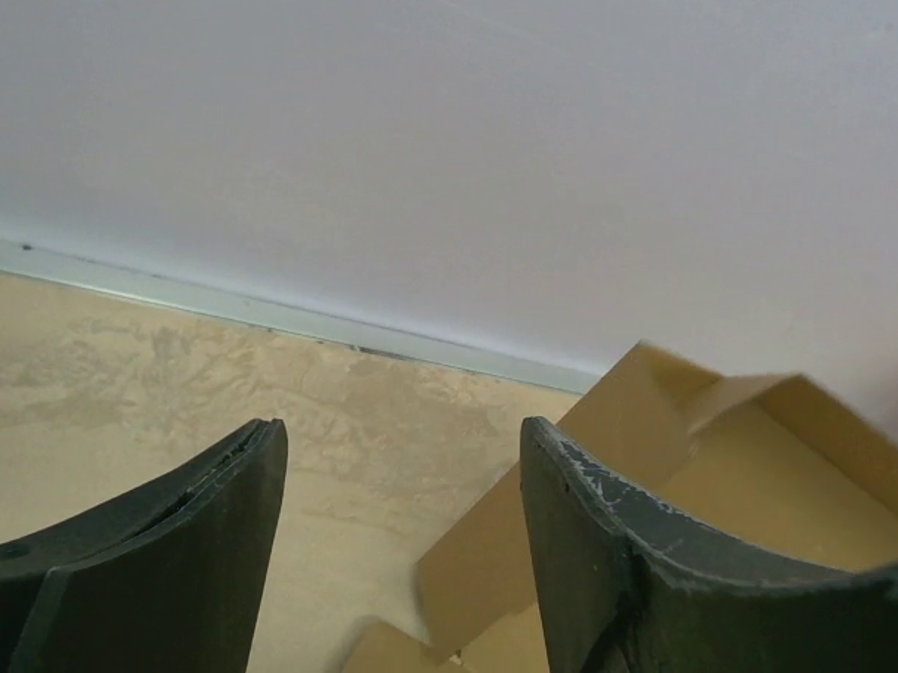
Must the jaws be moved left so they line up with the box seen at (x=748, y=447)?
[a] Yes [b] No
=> b
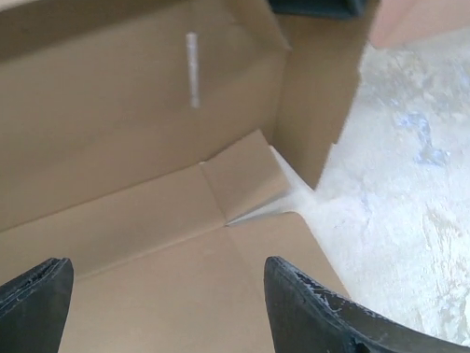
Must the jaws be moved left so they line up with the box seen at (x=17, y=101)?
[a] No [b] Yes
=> b
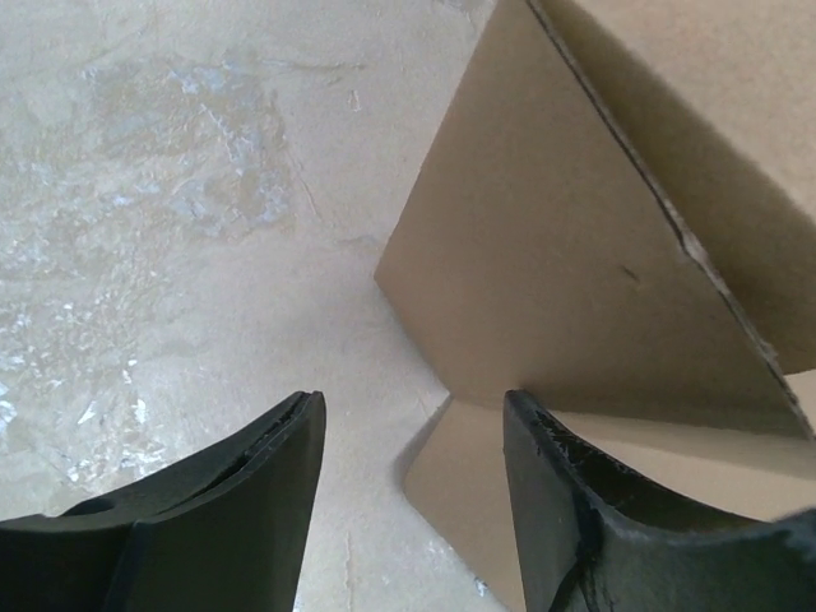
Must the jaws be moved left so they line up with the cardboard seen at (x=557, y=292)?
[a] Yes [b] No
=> b
